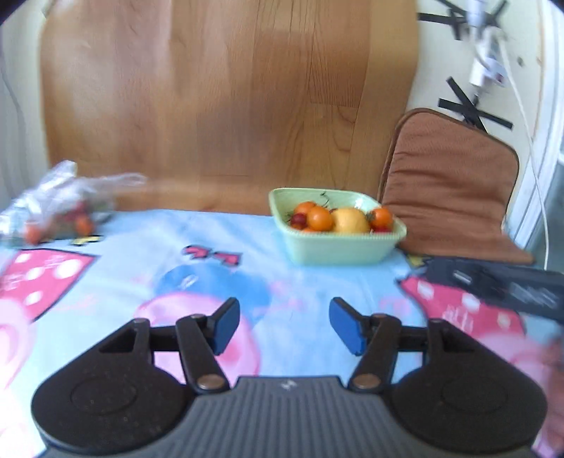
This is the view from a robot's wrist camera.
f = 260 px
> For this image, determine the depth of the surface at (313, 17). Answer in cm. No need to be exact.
approx. 30 cm
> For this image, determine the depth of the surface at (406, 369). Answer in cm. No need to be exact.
approx. 20 cm
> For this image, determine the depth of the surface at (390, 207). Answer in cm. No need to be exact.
approx. 48 cm
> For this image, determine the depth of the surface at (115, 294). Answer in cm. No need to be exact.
approx. 25 cm
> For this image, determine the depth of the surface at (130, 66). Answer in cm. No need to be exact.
approx. 33 cm
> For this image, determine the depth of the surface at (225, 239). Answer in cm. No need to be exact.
approx. 37 cm
